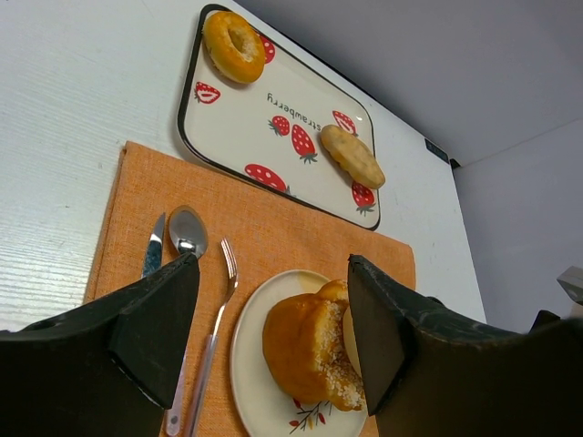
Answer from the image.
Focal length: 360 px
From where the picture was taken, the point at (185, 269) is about 0.13 m away.
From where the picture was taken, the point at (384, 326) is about 0.09 m away.
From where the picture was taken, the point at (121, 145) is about 0.36 m away.
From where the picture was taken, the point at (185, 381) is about 0.32 m away.
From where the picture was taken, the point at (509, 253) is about 0.80 m away.
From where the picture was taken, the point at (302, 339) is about 0.33 m away.
